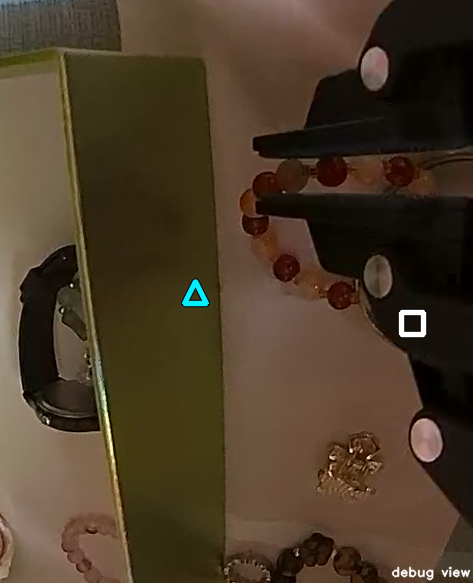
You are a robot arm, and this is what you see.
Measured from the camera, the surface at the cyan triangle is 15.5 cm away.
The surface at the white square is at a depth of 7.7 cm.
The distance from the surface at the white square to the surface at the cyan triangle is 8.7 cm.
